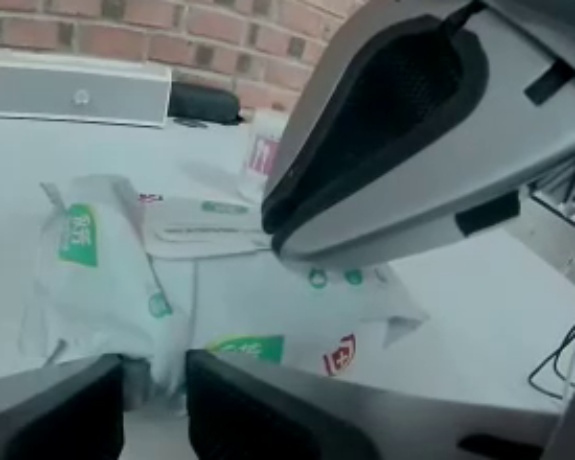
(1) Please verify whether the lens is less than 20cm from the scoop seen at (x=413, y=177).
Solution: The camera can't see the scoop from here.
(2) how much farther is the surface at (x=34, y=224) compared to the pack seen at (x=111, y=268)
(Unit: cm)
Solution: 4.6cm
(3) What's the distance from my viewpoint to the surface at (x=95, y=134)? (Unit: cm)
Solution: 30.3cm
(4) What is the distance between the camera and the surface at (x=203, y=19)? (Unit: cm)
Solution: 47.6cm
